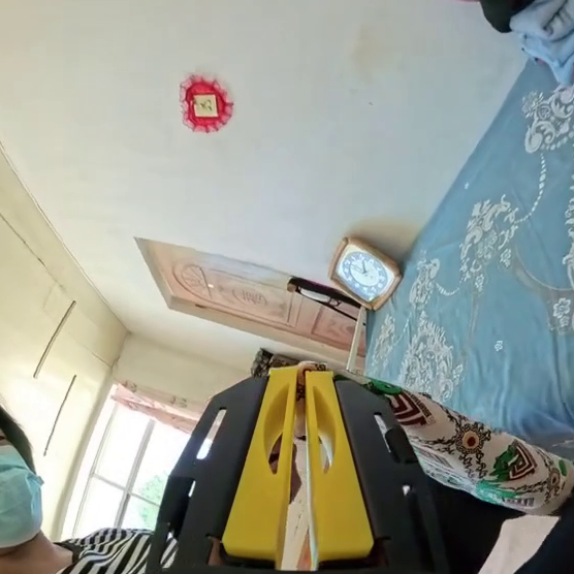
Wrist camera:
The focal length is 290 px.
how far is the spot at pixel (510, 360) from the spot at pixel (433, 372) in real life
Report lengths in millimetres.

369 millimetres

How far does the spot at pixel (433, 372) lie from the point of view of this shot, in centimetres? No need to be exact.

86 centimetres

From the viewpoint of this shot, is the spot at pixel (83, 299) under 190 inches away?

yes

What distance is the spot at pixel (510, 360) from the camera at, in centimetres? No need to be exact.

51 centimetres

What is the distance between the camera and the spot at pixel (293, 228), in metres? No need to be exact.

1.81 metres

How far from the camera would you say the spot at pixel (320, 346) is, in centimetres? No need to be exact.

306 centimetres

